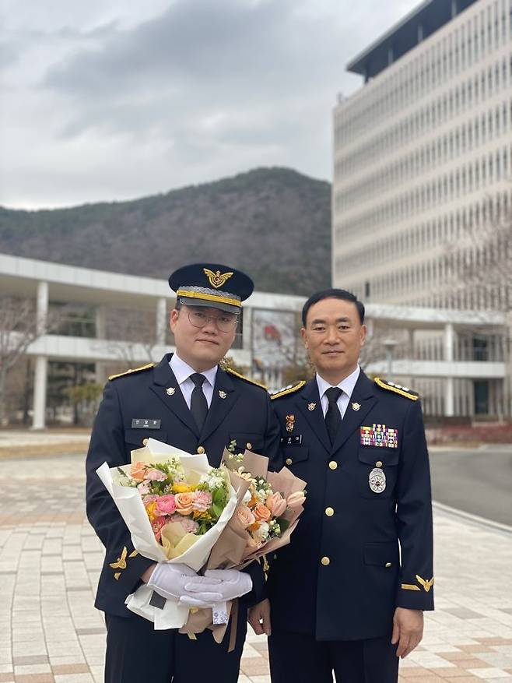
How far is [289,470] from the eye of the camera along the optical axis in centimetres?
337

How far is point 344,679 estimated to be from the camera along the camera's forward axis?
3.27 m

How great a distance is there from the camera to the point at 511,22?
225 feet

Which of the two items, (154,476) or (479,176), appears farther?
(479,176)

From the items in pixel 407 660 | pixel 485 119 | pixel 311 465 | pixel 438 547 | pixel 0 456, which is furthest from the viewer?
pixel 485 119

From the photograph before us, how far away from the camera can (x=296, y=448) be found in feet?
11.3

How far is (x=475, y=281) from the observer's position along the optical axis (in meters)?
32.2

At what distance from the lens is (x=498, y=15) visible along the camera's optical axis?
230 ft

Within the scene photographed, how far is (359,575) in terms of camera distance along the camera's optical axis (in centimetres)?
330

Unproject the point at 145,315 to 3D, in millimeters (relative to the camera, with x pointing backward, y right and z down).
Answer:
(-49094, -6792, -1573)

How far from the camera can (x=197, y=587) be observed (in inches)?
108

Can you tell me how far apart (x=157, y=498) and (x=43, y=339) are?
141ft

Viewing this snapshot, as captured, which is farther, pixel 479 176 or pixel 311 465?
pixel 479 176

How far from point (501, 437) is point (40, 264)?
25345mm

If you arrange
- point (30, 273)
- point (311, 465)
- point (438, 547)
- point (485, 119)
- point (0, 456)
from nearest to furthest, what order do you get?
point (311, 465)
point (438, 547)
point (0, 456)
point (30, 273)
point (485, 119)

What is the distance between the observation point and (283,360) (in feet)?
144

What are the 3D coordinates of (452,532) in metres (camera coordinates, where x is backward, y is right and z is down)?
(-11.34, 2.78, 2.70)

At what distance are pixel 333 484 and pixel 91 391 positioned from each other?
41.0 m

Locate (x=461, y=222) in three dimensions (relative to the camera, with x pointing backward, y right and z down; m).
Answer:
(-76.50, 19.57, -11.36)

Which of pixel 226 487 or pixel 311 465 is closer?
pixel 226 487

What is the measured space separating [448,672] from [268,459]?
285 centimetres

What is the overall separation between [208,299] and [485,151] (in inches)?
2939

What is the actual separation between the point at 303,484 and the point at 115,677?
1006mm
